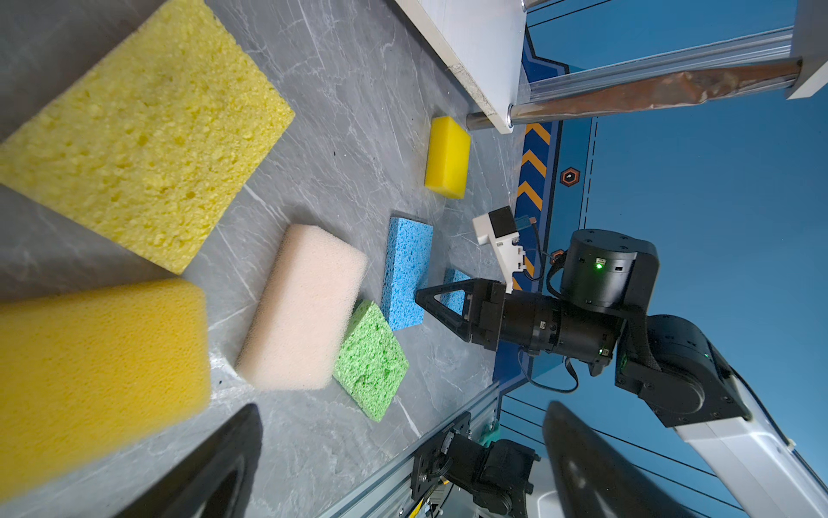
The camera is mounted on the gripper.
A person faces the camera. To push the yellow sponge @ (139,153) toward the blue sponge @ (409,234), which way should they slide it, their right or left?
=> left
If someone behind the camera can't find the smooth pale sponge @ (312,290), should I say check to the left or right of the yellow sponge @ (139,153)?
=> right
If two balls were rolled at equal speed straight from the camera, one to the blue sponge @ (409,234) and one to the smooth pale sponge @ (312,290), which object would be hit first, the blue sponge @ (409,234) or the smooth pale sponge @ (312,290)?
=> the smooth pale sponge
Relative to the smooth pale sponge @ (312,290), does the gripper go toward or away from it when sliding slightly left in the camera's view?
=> toward
